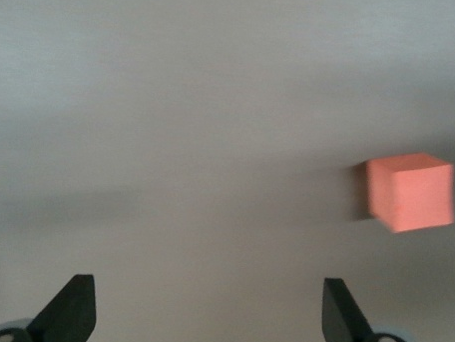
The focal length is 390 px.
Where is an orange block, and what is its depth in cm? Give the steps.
Pixel: (411, 184)
Edge pixels: (368, 194), (451, 190)
Size in the image = √((451 - 368)² + (194 - 190)²) = 83 px
Physical size ≈ 8.4 cm
Distance from the camera = focal length × physical size / size in the image = 390 × 8.4 / 83 = 39.5 cm
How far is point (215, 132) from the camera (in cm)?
41.0
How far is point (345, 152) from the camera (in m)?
0.42
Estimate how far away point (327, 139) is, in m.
0.42
